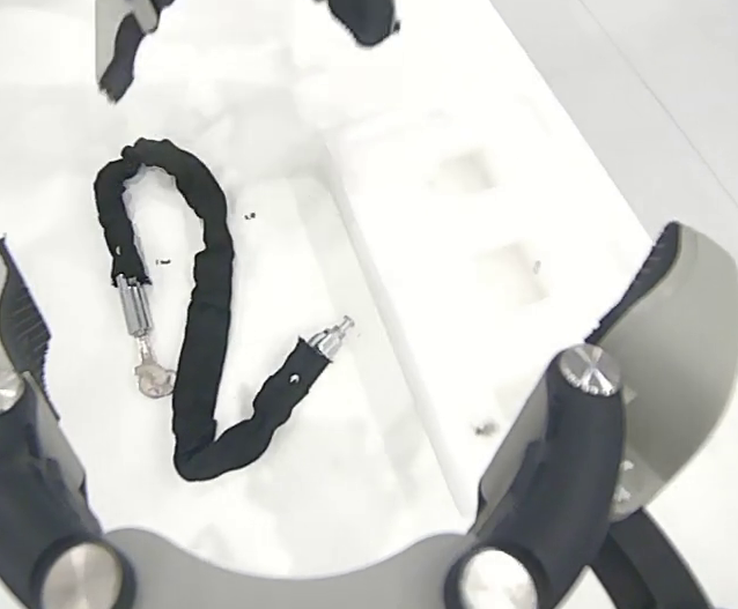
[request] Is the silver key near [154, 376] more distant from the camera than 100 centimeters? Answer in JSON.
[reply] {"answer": false}
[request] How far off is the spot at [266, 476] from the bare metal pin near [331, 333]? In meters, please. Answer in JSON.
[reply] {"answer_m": 0.11}
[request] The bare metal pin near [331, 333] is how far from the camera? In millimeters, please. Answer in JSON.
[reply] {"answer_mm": 447}
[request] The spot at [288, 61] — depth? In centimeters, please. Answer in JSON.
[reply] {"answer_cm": 50}
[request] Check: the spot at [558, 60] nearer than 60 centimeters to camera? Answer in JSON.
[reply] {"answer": false}
